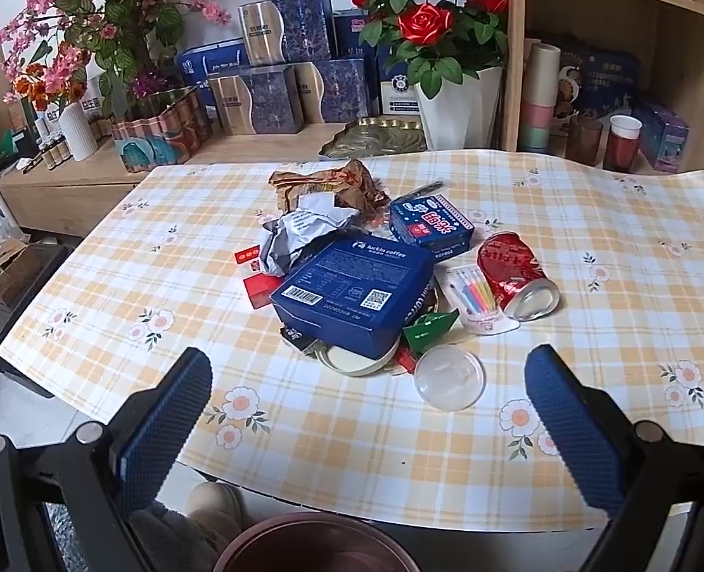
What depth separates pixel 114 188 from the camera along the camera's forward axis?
909 millimetres

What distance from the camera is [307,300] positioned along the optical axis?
368 millimetres

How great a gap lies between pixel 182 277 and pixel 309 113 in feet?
1.868

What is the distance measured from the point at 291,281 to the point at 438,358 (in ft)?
0.544

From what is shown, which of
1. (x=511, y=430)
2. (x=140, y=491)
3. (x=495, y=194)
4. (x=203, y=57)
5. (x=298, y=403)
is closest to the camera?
(x=140, y=491)

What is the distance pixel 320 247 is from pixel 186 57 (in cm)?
86.0

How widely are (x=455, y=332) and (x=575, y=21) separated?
0.799 meters

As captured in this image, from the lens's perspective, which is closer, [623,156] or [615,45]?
[623,156]

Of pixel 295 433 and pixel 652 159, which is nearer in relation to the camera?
pixel 295 433

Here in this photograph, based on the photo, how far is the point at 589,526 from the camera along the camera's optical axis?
23.5cm

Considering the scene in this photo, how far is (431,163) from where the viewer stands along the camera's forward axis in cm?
64.2

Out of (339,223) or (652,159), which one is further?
(652,159)

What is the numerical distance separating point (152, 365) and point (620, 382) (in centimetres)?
51.0

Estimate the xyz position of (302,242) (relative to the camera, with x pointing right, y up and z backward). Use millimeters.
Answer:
(-57, 50, -444)

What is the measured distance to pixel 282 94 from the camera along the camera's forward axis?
0.807m

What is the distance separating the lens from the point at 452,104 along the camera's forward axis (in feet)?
1.947

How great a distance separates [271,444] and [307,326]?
0.395ft

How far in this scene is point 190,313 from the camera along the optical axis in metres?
0.461

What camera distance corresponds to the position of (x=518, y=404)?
33.1cm

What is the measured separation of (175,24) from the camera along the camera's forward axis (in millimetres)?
847

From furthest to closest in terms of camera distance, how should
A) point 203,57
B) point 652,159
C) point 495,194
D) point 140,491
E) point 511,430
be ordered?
point 203,57, point 652,159, point 495,194, point 511,430, point 140,491

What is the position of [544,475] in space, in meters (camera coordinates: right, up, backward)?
(0.161, -0.168, -0.279)

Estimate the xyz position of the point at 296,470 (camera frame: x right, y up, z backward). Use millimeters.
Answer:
(-50, -165, -316)
